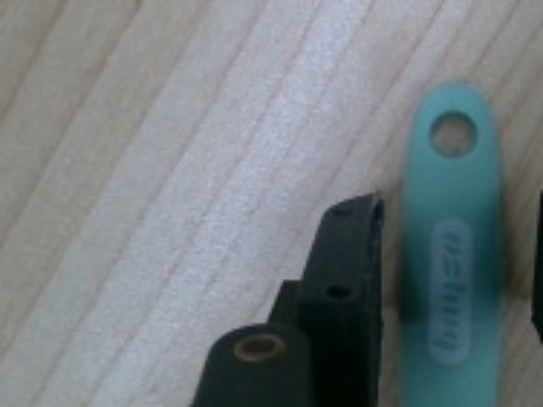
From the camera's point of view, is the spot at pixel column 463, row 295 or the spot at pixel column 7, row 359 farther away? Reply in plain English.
Checking the spot at pixel column 7, row 359 against the spot at pixel column 463, row 295, the farther from the camera turns out to be the spot at pixel column 7, row 359.

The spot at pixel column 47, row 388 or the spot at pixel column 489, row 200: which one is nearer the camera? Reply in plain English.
Looking at the spot at pixel column 47, row 388 and the spot at pixel column 489, row 200, the camera sits closer to the spot at pixel column 489, row 200.

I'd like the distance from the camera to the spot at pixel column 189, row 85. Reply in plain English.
From where the picture was taken, the spot at pixel column 189, row 85 is about 4.5 inches away.

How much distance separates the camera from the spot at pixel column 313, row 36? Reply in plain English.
The range from the camera to the spot at pixel column 313, row 36 is 4.3 inches.

